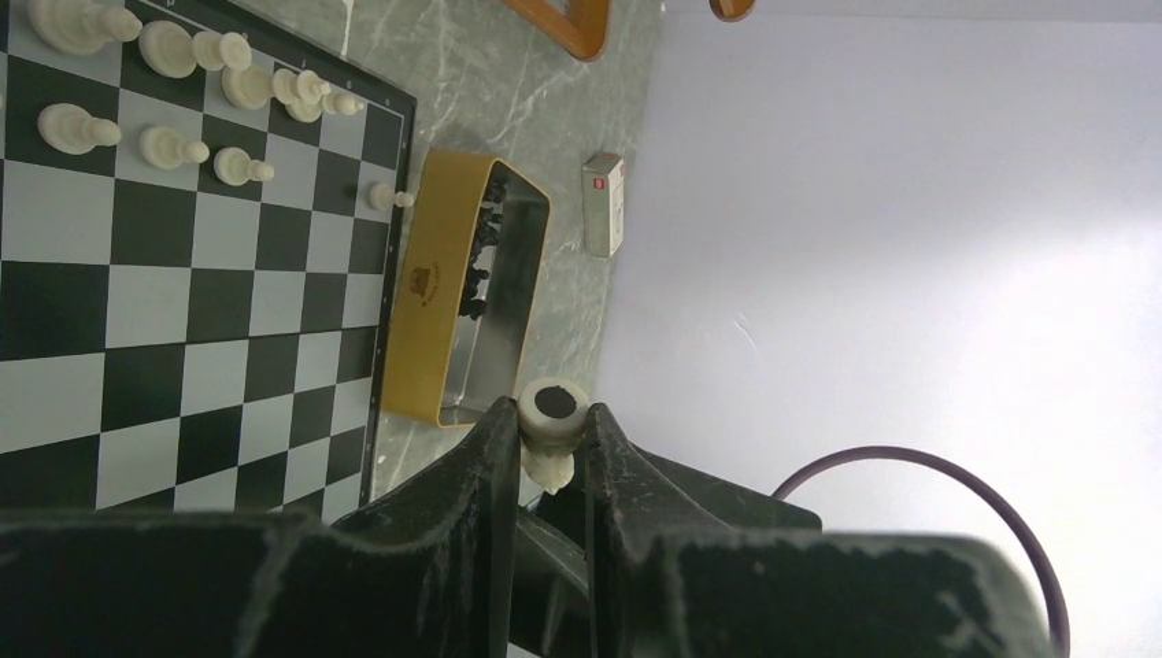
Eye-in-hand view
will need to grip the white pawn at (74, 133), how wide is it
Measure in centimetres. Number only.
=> 1.5
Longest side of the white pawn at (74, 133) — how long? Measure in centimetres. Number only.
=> 2.3
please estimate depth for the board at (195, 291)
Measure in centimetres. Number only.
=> 24.9
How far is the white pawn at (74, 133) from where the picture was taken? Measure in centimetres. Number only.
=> 19.2
